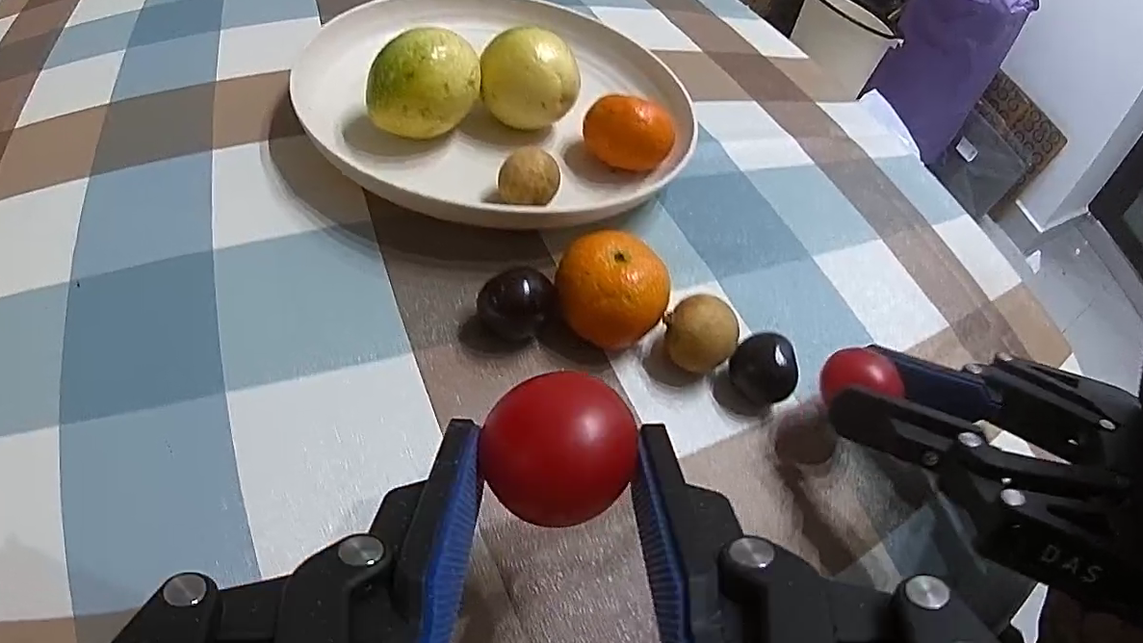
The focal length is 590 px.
Pulled directly away from the camera, would the orange located at x=612, y=284 lead the way ahead of the red tomato located at x=559, y=440? Format: JSON
=> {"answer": "yes"}
If a portrait-mode effect kept the foreground crisp and blurred the background, which of the red tomato located at x=559, y=440 or the orange located at x=612, y=284 would end up blurrier? Format: JSON
=> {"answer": "the orange"}
If y grows downward from the top of the photo, does the red tomato located at x=559, y=440 have a bigger y than the orange located at x=612, y=284? Format: JSON
=> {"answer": "yes"}
